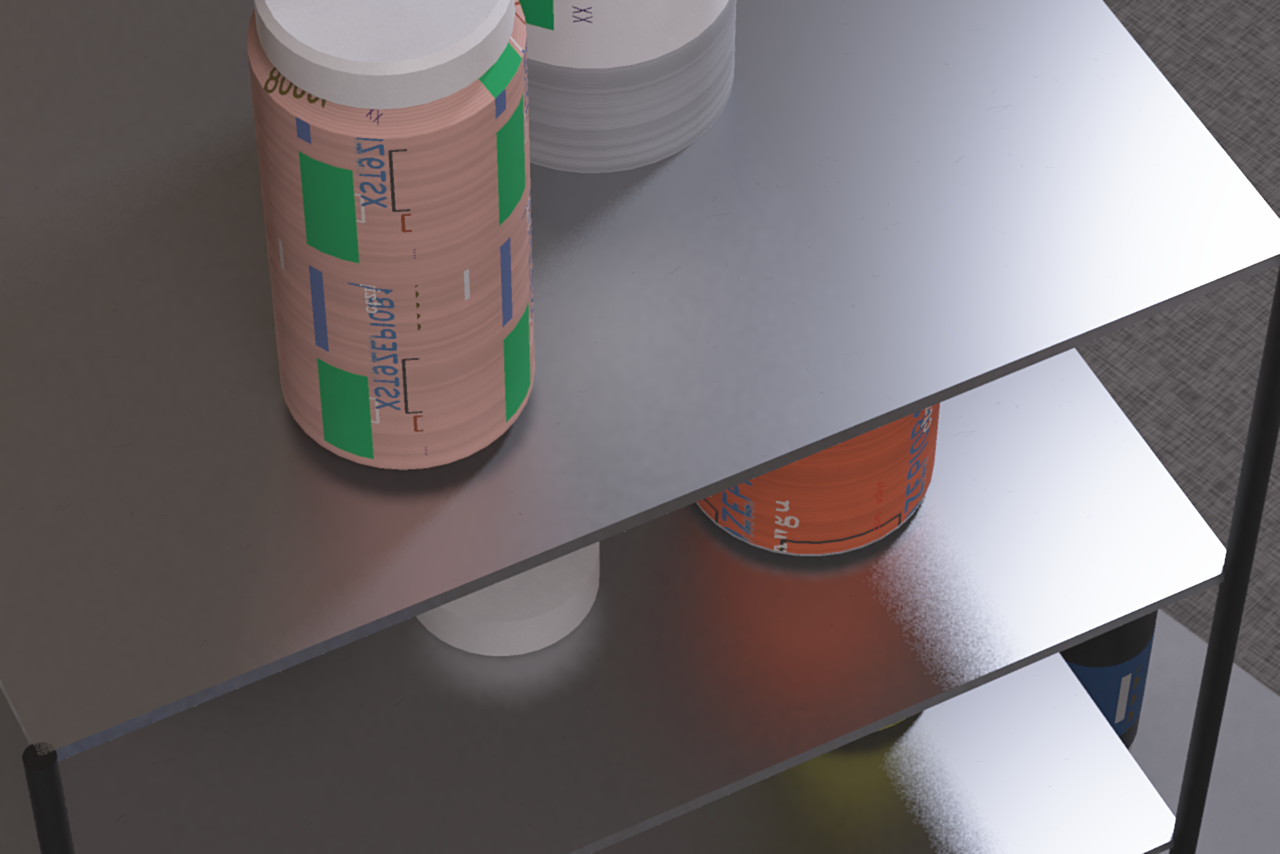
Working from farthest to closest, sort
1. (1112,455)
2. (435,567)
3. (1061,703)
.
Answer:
(1061,703) → (1112,455) → (435,567)

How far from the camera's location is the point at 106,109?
3.684 ft

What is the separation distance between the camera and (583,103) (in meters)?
1.09

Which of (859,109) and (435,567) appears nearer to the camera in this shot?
(435,567)

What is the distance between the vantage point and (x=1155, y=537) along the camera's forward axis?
121.1cm

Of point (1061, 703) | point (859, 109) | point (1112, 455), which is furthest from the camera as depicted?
point (1061, 703)

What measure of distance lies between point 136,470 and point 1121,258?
0.26 metres

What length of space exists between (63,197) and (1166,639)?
0.57m

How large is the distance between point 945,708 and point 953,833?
0.05 metres

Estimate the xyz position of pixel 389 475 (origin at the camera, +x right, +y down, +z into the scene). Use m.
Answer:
(-0.062, 0.012, 1.046)

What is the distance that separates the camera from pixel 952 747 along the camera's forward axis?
4.376ft

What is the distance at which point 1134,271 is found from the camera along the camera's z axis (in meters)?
1.09

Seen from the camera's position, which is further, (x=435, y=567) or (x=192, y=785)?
(x=192, y=785)

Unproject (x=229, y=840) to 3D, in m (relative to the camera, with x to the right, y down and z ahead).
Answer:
(-0.112, 0.113, 1.145)

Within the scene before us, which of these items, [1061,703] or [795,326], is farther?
[1061,703]

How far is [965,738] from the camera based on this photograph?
4.383 ft

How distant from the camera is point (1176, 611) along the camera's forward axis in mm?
2295

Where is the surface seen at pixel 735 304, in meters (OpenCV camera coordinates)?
(0.025, -0.031, 1.081)

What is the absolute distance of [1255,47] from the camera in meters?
2.56

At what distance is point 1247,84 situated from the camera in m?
2.54

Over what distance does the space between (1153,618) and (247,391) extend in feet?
1.59

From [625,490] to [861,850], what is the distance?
0.30 meters

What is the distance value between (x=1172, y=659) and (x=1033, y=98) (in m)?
0.45
